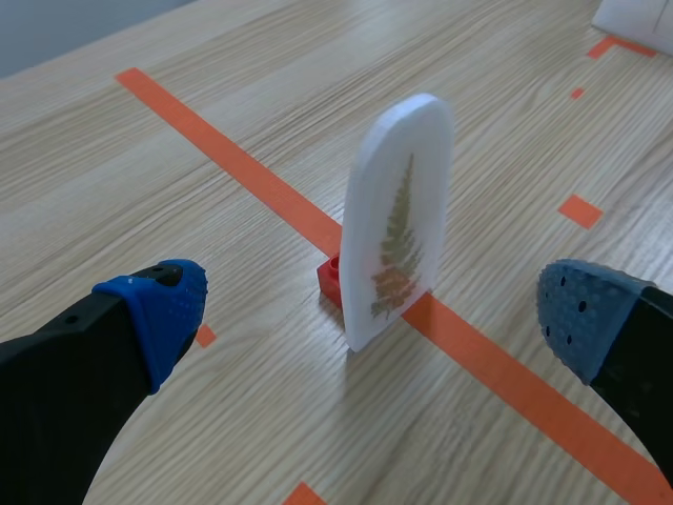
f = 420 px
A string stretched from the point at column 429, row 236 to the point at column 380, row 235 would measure 4cm.
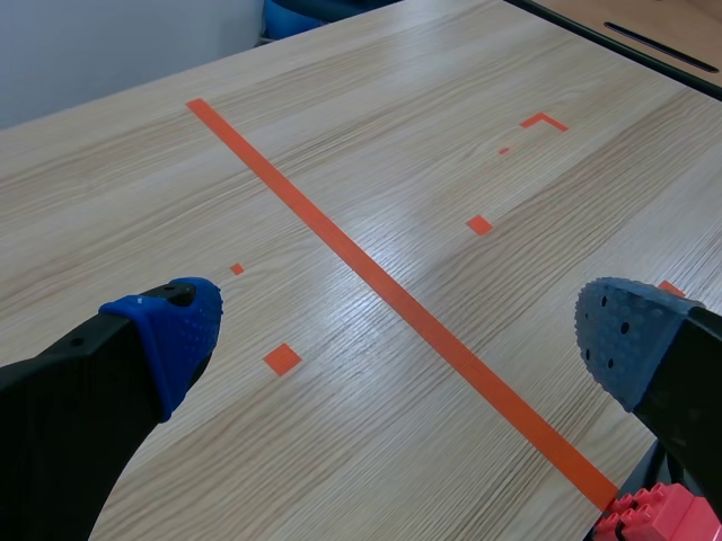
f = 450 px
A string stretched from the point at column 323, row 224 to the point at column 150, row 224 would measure 15cm.
